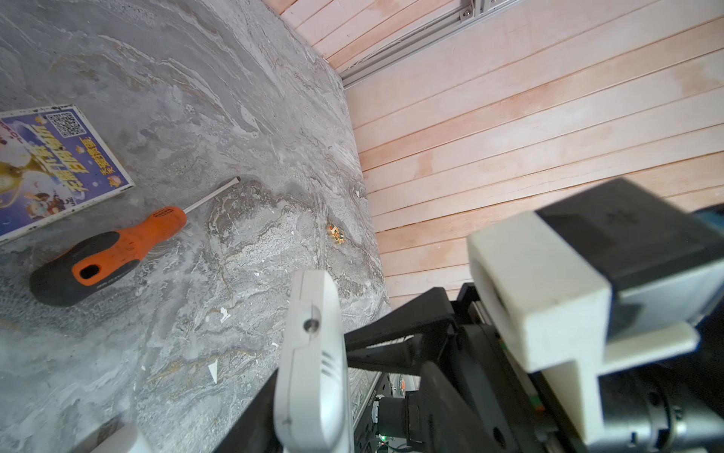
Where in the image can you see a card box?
(51, 164)

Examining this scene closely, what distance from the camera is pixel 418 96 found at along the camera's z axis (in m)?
0.715

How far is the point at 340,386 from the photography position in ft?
0.255

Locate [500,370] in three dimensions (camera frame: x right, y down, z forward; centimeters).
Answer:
(6.7, 5.9, 11.6)

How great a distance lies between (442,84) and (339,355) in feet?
2.539

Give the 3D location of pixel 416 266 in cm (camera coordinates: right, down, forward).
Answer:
(19.3, 9.5, 78.3)

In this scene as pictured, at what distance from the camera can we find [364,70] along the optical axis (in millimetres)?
732

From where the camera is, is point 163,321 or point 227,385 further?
point 227,385

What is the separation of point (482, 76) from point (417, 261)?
495mm

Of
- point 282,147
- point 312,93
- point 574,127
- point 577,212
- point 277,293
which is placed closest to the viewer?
point 577,212

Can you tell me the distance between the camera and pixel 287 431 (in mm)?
66

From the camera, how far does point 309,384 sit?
0.230ft

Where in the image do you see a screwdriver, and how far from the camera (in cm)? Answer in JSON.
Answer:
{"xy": [106, 261], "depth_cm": 16.4}

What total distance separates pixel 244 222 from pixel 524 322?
308 millimetres

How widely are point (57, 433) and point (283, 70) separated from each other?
0.491 meters

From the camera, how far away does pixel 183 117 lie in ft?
0.867

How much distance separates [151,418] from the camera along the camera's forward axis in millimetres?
195

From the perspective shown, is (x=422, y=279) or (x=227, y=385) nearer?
(x=227, y=385)

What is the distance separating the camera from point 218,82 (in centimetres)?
31.4
